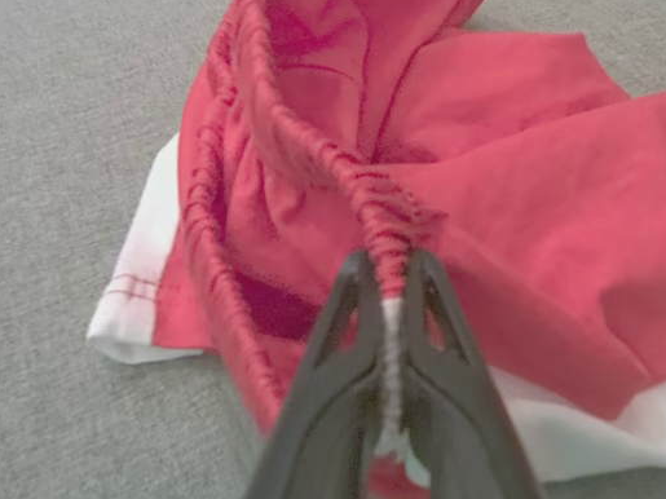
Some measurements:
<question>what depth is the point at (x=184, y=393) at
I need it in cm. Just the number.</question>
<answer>15.1</answer>
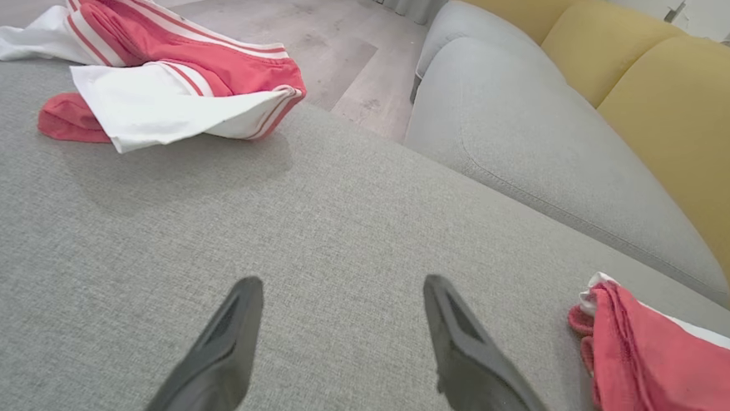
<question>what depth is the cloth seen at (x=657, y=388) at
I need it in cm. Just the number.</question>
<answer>20.8</answer>
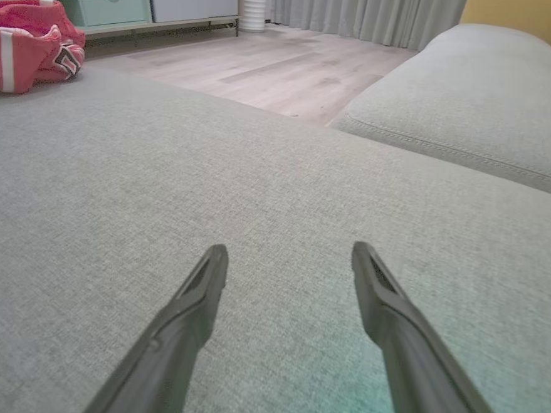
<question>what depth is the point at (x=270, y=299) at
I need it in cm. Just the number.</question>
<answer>12.7</answer>
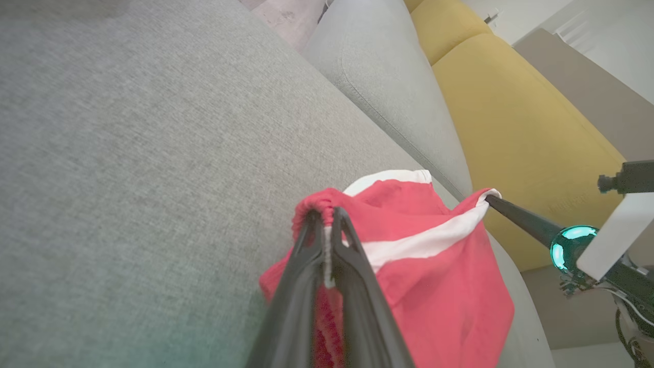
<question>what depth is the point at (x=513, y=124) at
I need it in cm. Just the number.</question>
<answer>81.0</answer>
